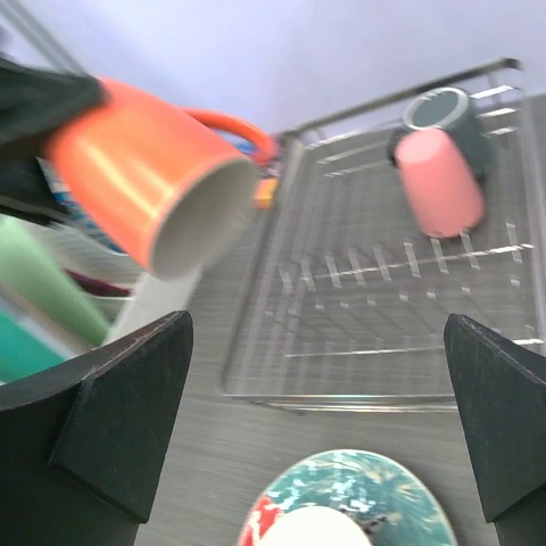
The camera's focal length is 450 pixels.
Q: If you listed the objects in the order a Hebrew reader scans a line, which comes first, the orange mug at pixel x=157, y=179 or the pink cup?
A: The pink cup
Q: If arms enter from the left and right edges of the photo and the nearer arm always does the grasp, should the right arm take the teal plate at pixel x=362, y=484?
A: Yes
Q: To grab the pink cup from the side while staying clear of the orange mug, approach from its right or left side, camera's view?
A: Right
